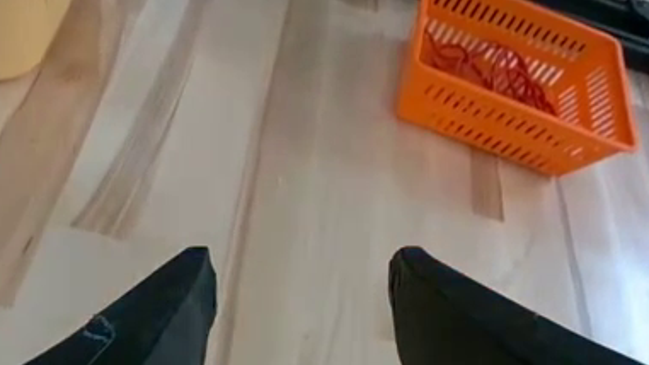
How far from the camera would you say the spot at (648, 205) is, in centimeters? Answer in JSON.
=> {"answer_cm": 42.6}
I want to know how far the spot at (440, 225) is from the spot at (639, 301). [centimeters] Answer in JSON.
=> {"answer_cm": 13.7}
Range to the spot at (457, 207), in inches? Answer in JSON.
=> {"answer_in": 14.3}
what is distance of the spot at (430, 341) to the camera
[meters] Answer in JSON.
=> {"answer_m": 0.091}
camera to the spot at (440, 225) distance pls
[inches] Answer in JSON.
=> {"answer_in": 13.8}
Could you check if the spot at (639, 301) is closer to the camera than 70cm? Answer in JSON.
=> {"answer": true}
